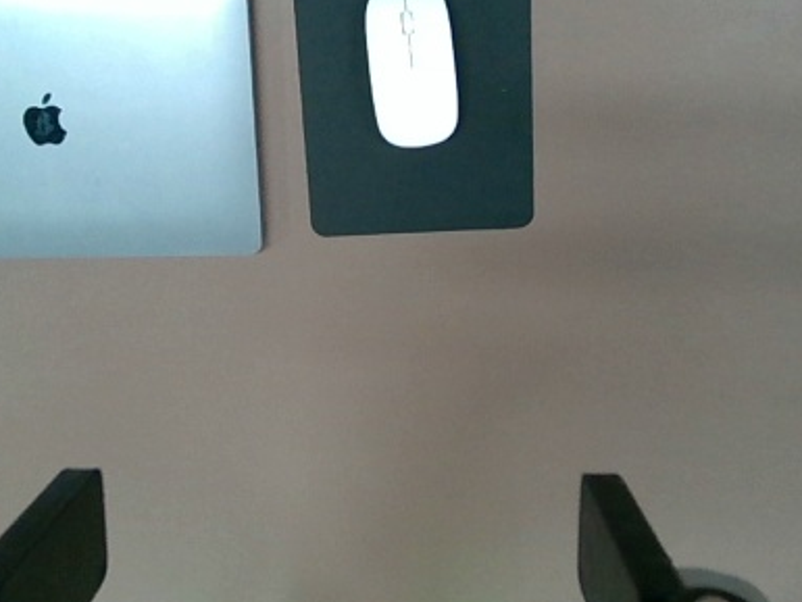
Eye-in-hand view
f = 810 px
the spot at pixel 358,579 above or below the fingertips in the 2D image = below
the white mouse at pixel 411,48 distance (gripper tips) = 41.3 centimeters
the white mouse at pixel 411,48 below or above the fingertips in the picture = above
